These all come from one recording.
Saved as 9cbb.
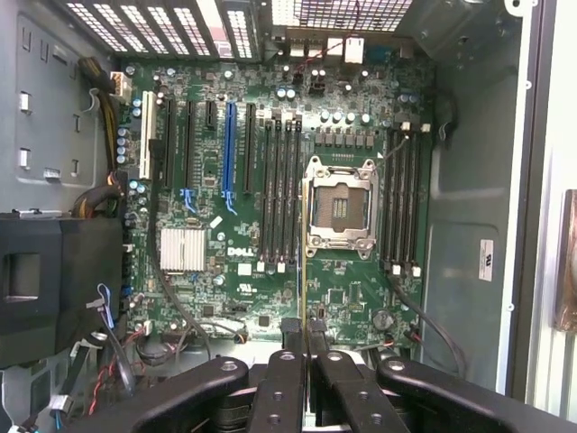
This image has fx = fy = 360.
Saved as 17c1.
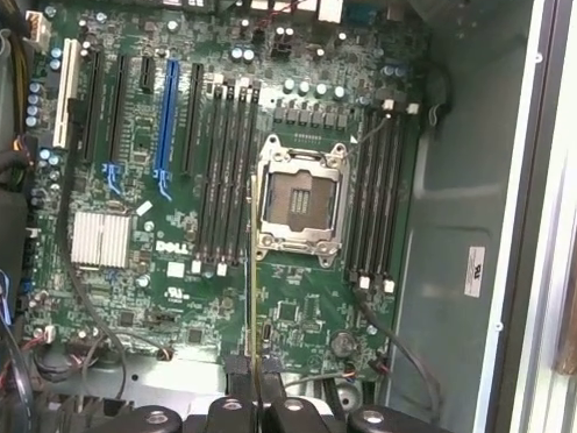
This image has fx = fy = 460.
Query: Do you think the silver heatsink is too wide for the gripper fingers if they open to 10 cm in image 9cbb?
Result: No.
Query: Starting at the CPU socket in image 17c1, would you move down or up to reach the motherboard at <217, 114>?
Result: up
